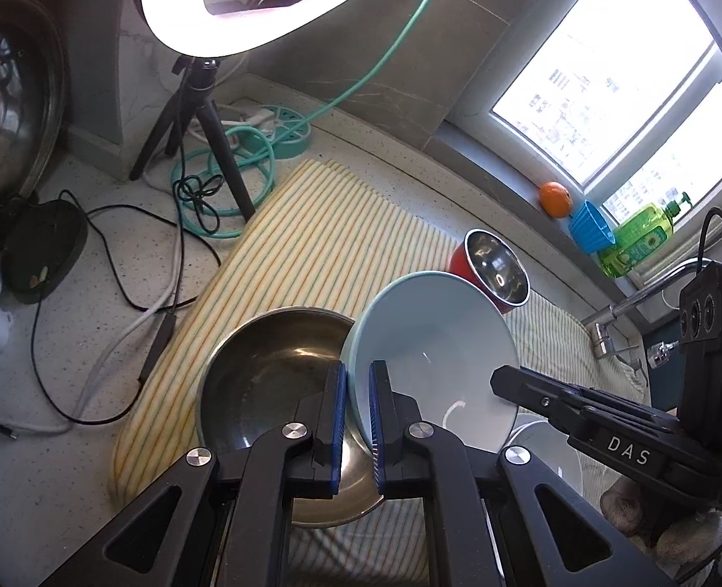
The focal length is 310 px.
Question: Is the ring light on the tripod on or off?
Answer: It's on.

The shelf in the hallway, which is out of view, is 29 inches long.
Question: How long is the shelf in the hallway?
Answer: 29 inches

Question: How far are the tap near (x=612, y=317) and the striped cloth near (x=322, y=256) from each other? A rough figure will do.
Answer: ~52 cm

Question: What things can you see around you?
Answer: I can see bowls, cups, a striped cloth, an orange, a pump bottle, a tap, a tripod, cables and a window.

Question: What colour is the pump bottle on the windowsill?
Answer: The pump bottle is green.

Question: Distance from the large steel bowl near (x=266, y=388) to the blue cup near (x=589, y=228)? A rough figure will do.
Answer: It's about 63 cm.

